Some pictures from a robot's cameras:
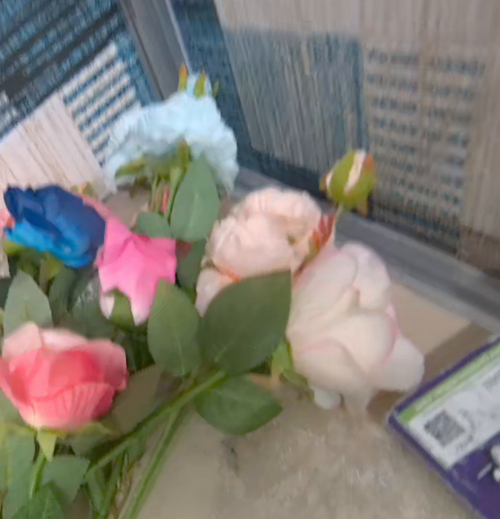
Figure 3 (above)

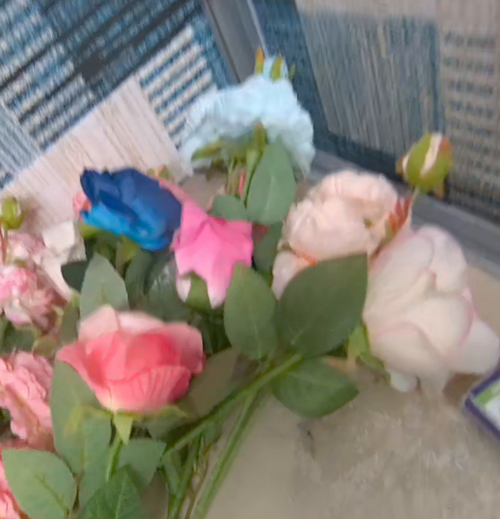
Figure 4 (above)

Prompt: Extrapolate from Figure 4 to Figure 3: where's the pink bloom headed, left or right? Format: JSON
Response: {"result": "left"}

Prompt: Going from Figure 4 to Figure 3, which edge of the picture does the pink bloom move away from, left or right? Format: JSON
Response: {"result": "right"}

